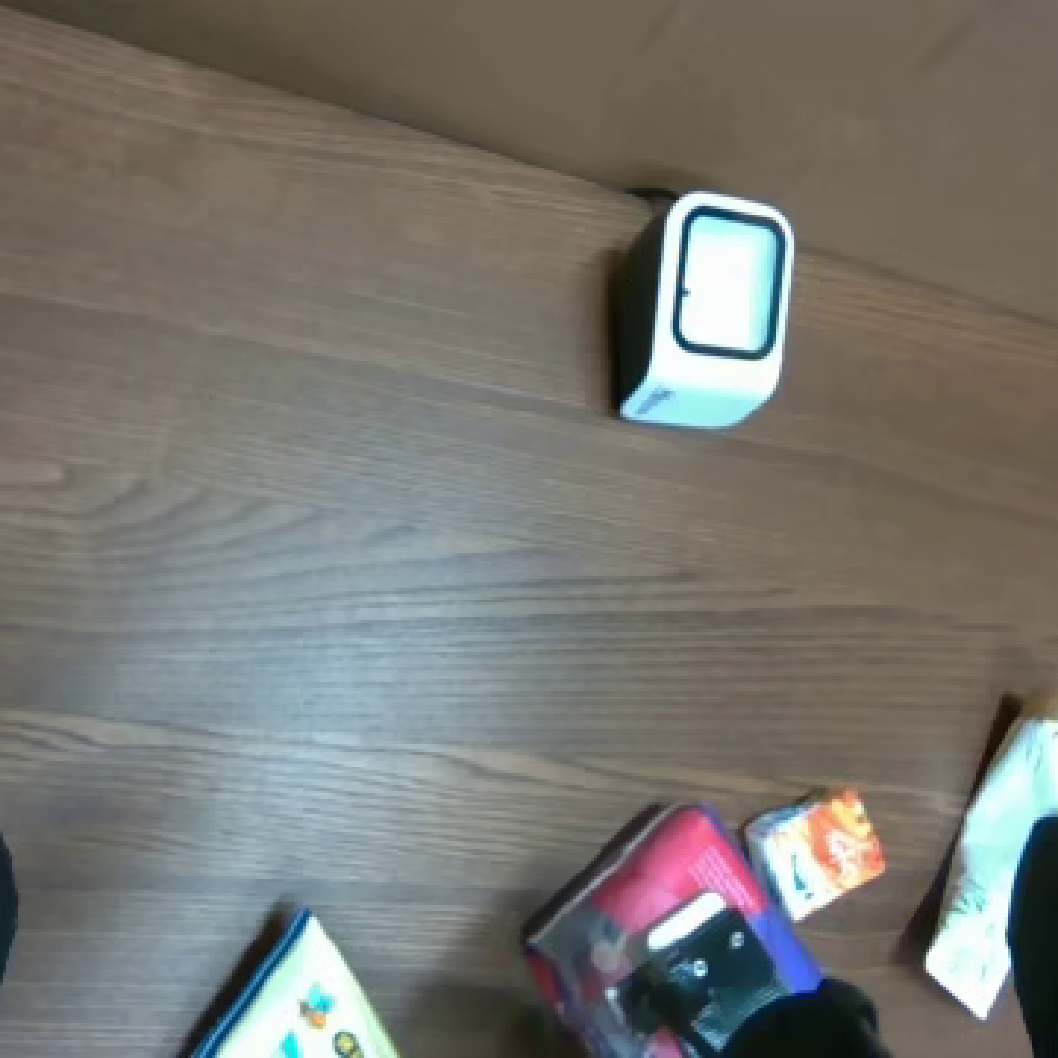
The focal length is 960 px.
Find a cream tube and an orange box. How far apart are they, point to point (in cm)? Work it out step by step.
Cream tube: pixel (1035, 780), depth ≈ 61.8 cm
Orange box: pixel (815, 847), depth ≈ 56.0 cm
Difference in the image plane ≈ 16.6 cm
Depth difference = 61.8 - 56.0 = 5.8 cm
Distance = √(difference in the image plane² + depth difference²) = √(16.6² + 5.8²) = 17.6 cm
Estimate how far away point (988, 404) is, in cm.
72.8
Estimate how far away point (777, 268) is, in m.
0.570
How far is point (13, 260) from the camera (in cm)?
49.7
